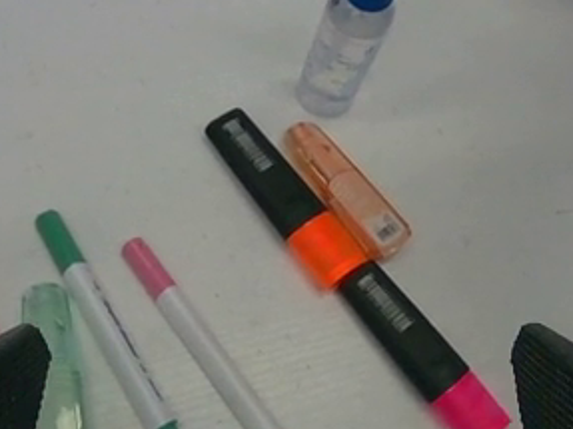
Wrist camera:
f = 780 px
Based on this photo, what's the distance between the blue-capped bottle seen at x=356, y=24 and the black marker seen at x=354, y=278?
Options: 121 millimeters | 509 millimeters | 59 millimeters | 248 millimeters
121 millimeters
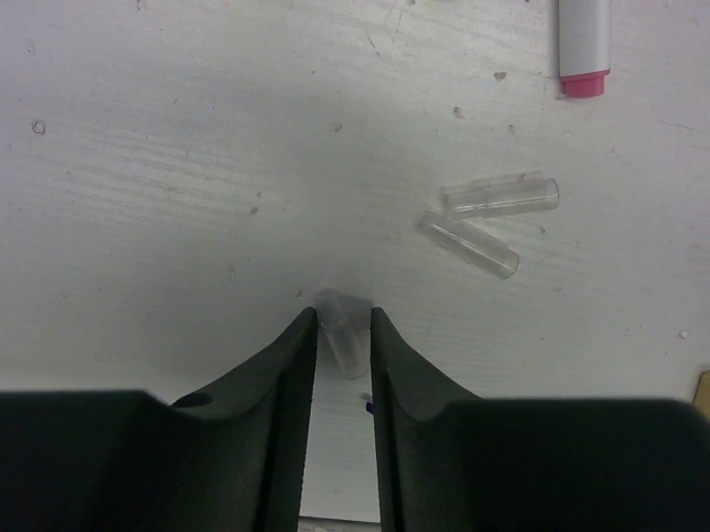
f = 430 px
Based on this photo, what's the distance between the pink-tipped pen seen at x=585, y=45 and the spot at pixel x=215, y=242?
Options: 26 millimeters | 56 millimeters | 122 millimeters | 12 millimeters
122 millimeters
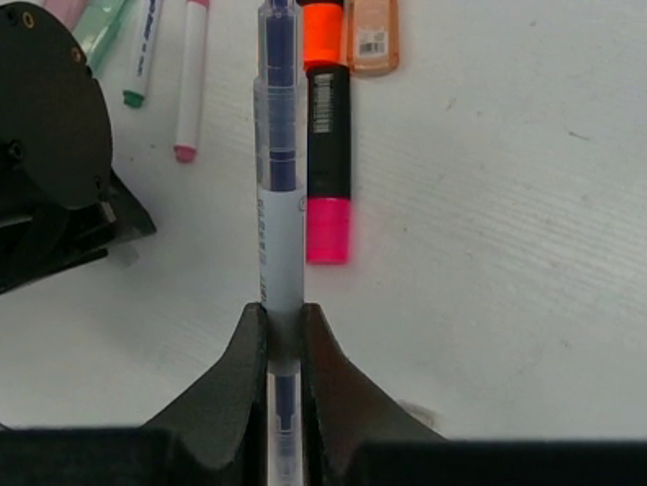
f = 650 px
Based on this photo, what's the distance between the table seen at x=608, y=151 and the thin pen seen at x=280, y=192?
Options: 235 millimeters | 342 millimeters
235 millimeters
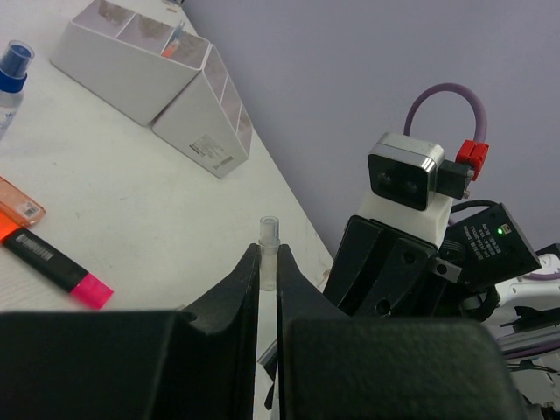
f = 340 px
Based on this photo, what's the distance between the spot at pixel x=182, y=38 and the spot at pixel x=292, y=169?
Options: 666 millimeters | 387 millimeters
387 millimeters
